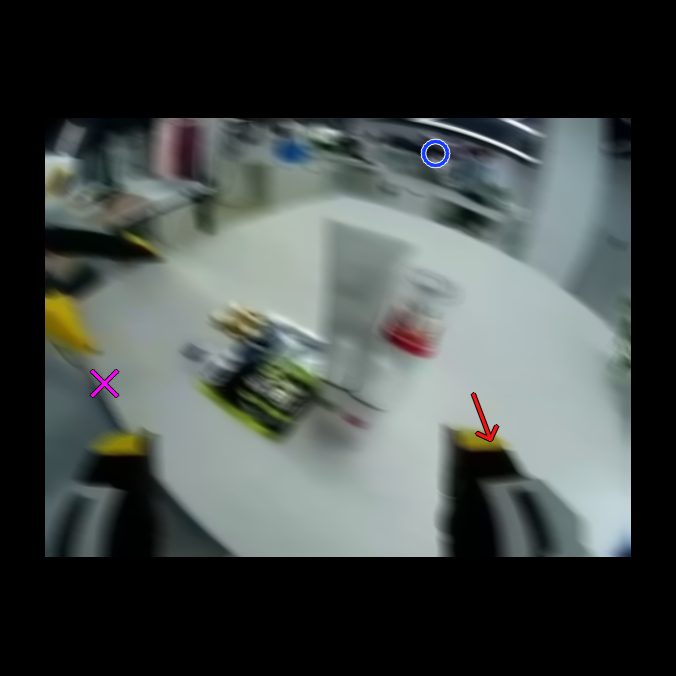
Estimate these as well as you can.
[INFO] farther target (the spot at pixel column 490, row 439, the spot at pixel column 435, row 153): the spot at pixel column 435, row 153
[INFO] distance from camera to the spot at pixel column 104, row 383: 0.2 m
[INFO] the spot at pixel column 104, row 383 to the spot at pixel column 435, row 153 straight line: 5.3 m
